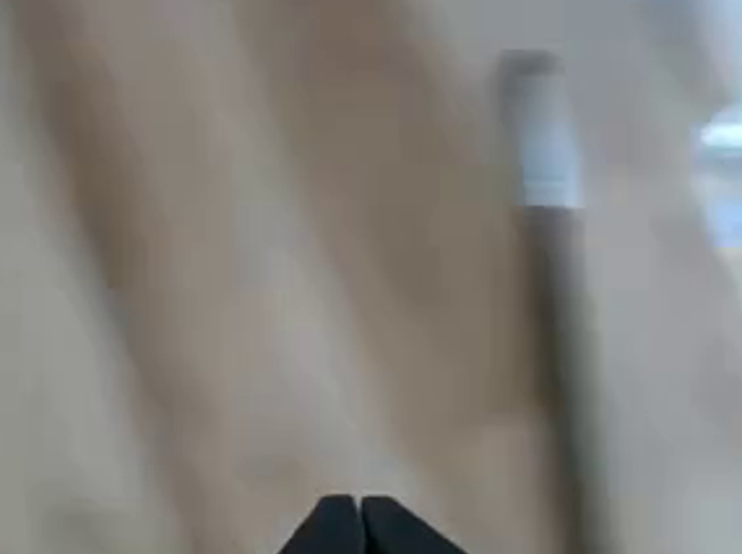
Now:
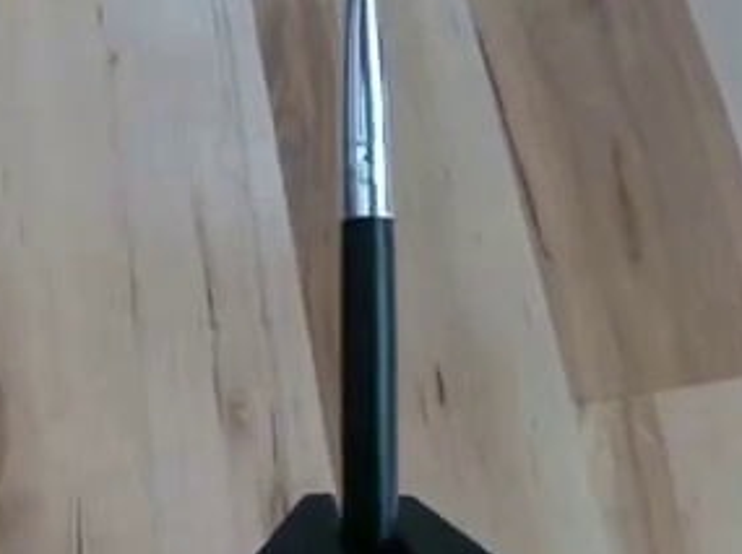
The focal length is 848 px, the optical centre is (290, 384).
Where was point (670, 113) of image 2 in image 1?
[408, 159]
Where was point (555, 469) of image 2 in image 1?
hidden
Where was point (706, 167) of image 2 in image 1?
[445, 210]
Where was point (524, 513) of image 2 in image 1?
out of view
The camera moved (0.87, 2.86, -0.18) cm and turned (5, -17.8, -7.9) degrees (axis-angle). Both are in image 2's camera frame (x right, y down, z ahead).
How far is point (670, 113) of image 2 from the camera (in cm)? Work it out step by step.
Match in image 1: (408, 159)
Lens distortion: small
With the camera's turn undone = (408, 159) rotated by (-5, 17.8, 7.9) degrees = (721, 257)
Parallax in y = 257 - 113 = 144 px
Pixels from centre = 257 - 384 = -127 px
Depth = (focal length × move down - pixels from centre × move ahead) / parallax = (848 × 2.86 - (-127) × (-0.18)) / 144 = (2425.28 - 22.86) / 144 = 2402.42 / 144 = 16.7 cm
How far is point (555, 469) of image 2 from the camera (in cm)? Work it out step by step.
Match in image 1: hidden, so can't triangulate
Depth by eye ≈ 14.6 cm
